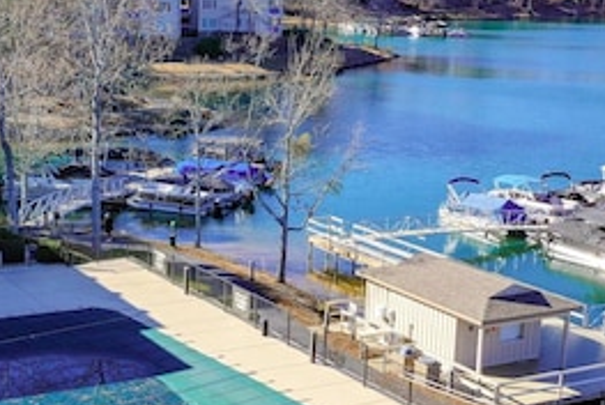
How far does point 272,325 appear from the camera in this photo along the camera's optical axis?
31.9 meters

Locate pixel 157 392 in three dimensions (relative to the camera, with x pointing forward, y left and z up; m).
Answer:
(26.70, 3.55, -4.66)

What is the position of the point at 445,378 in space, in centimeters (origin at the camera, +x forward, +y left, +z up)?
(2964, -374, -467)

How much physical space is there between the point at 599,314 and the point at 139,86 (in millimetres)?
43211

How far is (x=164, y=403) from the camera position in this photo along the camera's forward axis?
26.0 meters

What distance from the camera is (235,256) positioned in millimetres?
47640

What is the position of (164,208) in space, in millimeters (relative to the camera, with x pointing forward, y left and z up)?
(56444, 7104, -287)

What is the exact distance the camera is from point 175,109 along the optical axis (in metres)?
74.7

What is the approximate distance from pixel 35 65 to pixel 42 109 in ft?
25.6

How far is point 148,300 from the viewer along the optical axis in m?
33.9

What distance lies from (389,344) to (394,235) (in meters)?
17.8

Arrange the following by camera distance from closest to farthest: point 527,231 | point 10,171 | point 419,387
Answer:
point 419,387, point 10,171, point 527,231

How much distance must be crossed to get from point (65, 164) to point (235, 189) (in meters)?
9.86

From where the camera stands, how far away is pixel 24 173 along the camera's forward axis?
47.4 m

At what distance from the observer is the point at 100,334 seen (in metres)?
30.6

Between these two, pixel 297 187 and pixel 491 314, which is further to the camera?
pixel 297 187

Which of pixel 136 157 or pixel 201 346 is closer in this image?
pixel 201 346

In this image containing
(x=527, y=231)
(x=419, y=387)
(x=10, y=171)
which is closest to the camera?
(x=419, y=387)

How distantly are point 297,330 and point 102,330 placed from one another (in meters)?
5.58

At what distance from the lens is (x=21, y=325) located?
30964mm

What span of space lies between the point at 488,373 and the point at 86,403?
1100cm

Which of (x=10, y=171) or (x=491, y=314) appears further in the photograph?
(x=10, y=171)

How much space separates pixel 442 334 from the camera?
3029 centimetres
